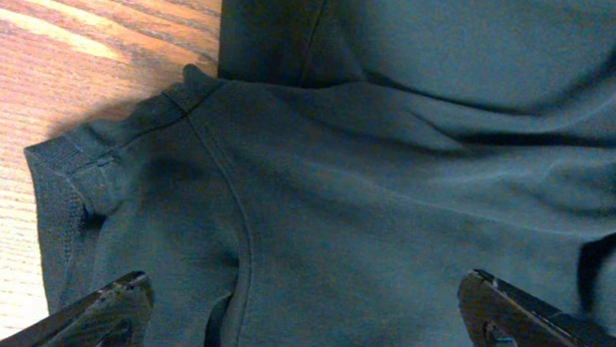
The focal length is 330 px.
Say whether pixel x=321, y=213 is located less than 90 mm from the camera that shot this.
No.

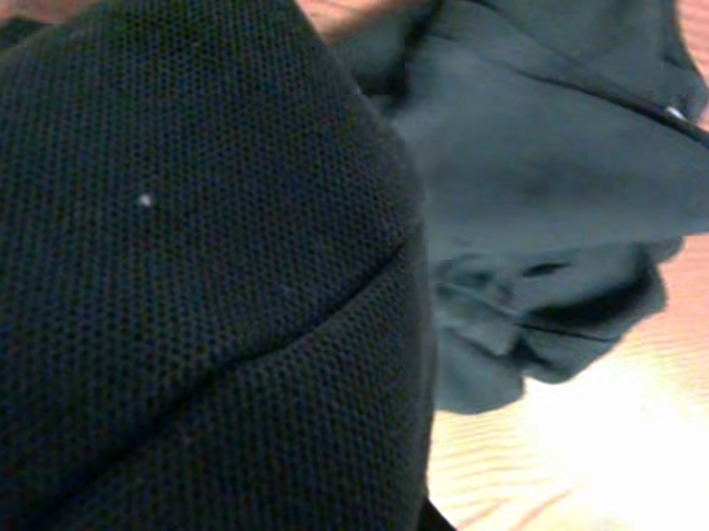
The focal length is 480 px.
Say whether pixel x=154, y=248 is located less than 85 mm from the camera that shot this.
Yes.

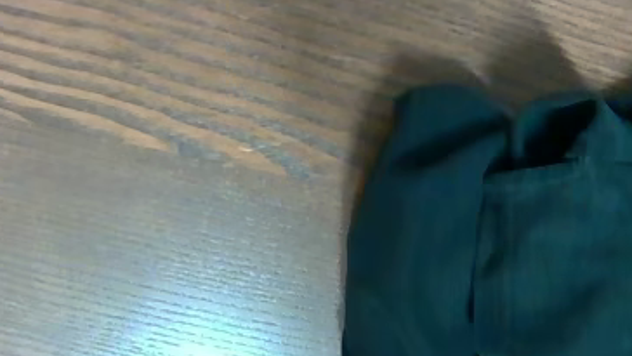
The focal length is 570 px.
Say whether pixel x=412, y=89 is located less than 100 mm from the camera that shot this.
No.

